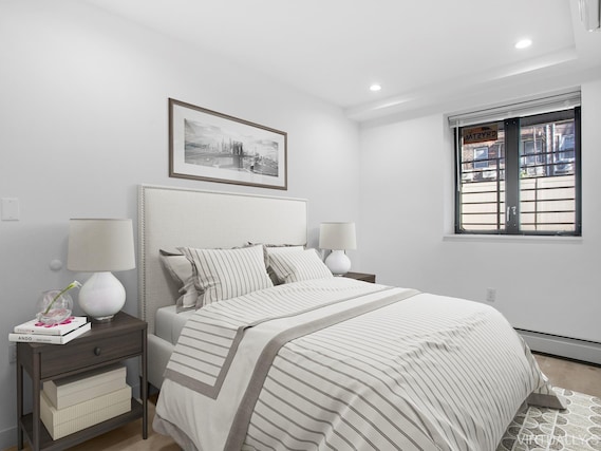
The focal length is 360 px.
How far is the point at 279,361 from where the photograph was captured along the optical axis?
146 cm

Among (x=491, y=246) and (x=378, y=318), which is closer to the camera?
(x=378, y=318)

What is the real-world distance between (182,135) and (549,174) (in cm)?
328

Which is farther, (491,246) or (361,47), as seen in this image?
(491,246)

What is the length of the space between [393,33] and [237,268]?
2.04m

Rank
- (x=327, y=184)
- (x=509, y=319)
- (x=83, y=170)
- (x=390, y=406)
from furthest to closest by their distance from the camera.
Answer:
1. (x=327, y=184)
2. (x=509, y=319)
3. (x=83, y=170)
4. (x=390, y=406)

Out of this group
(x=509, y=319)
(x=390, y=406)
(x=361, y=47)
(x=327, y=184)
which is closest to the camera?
(x=390, y=406)

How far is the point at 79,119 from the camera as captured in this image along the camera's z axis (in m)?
2.24

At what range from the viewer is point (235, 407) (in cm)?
150

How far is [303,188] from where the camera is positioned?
3724 mm

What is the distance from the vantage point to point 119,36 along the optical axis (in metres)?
2.41

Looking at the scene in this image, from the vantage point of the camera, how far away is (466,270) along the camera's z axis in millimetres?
3596

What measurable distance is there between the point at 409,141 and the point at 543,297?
6.74 feet

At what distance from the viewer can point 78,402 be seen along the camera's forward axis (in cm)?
183

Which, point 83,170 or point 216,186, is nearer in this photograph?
point 83,170

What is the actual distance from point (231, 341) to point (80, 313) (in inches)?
44.5

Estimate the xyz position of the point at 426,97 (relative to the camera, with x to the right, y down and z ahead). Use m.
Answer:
(1.30, -1.32, 3.64)

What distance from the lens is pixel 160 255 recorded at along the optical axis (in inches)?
98.7

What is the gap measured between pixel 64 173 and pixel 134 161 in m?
0.43

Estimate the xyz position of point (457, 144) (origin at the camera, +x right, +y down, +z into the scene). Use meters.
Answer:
(1.74, -0.90, 3.87)

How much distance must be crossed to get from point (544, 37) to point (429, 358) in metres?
2.63

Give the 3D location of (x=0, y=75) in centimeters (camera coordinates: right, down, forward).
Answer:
(-160, -80, 197)

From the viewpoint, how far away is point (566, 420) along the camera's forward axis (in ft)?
6.58
